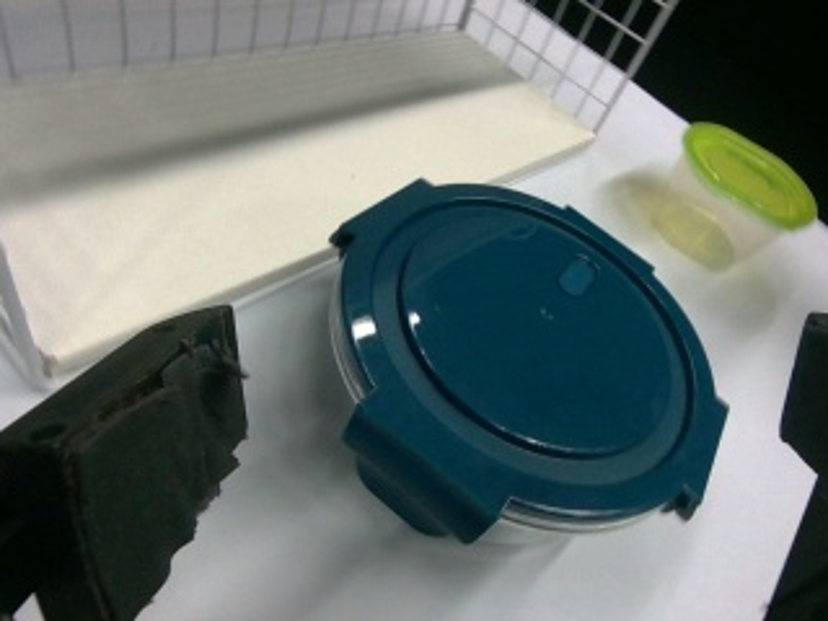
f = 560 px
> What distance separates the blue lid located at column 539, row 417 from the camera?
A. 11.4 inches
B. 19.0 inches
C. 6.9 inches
C
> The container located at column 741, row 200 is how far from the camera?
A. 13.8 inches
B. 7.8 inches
A
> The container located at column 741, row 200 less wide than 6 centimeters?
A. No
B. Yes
A
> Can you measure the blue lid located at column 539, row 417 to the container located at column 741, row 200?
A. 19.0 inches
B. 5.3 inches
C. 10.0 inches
C
